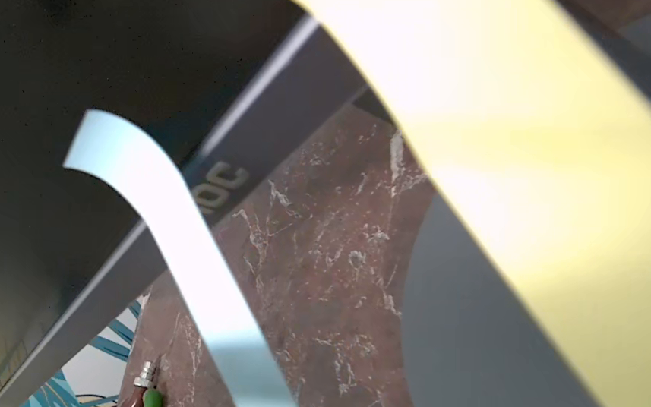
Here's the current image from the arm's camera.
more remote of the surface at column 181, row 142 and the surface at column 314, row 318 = surface at column 314, row 318
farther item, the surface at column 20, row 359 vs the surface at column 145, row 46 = surface at column 20, row 359
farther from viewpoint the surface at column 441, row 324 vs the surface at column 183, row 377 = surface at column 183, row 377
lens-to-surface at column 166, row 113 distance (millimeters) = 90
